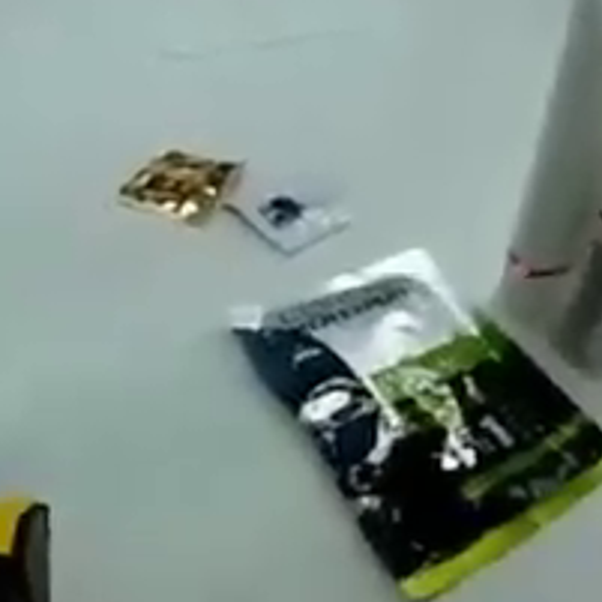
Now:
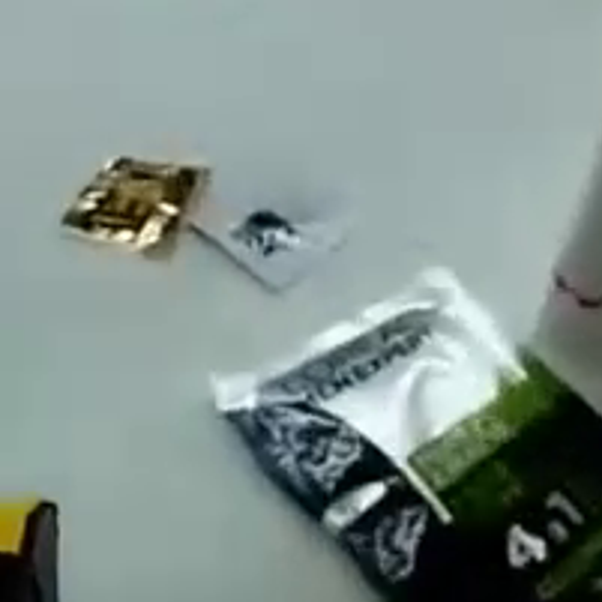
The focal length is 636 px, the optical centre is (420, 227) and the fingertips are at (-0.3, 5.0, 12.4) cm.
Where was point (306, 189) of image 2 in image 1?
[322, 183]
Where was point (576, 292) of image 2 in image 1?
[525, 265]
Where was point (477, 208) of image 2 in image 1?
[458, 207]
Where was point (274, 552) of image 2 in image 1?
[256, 434]
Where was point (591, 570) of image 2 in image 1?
[510, 480]
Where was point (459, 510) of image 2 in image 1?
[406, 418]
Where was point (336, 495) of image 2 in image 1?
[313, 396]
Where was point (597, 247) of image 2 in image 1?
[538, 226]
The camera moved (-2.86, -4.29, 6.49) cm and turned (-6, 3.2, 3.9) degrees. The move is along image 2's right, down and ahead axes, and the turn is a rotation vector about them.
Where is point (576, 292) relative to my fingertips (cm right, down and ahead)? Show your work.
In image 1: (525, 265)
Lens distortion: small
Without the rotation = (525, 265) rotated by (6, -3.2, -3.9) degrees = (489, 192)
Parallax in y = 192 - 292 = -100 px
Pixels from centre = 192 - 227 = -35 px
Depth = (focal length · move down - pixels from centre · move ahead) / parallax = (636 · (-4.29) - (-35) · 6.49) / (-100) = (-2728.44 - (-227.15)) / (-100) = -2501.29 / (-100) = 25.0 cm
Right of the camera ≈ 6.3 cm
Down from the camera ≈ 2.6 cm
Offset = (right, down, depth) - fingertips = (6.3, 2.6, 25.0) - (-0.3, 5.0, 12.4) = (6.6, -2.4, 12.6) cm
Would the fingertips close on that exact spot? no
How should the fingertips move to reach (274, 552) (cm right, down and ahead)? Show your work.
In image 1: (256, 434)
Lens distortion: too large to triangulate
Estimated depth ≈ 18.5 cm
Right of the camera ≈ -4.8 cm
Down from the camera ≈ 10.7 cm
Offset = (right, down, depth) - fingertips = (-4.8, 10.7, 18.5) - (-0.3, 5.0, 12.4) = (-4.5, 5.7, 6.1) cm
Would the fingertips close on that exact spot? no
